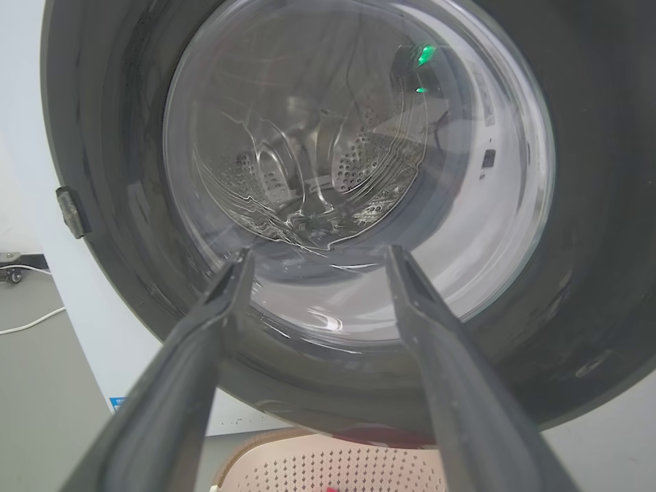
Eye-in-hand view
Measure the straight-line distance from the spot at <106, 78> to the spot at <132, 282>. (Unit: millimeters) 196 mm
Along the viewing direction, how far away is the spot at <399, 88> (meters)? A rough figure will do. 0.36 m
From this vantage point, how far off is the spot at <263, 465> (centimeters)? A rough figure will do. 45 cm
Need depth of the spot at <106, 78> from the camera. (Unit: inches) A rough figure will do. 10 in
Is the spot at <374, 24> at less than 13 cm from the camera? No
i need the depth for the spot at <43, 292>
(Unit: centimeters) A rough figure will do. 90 cm
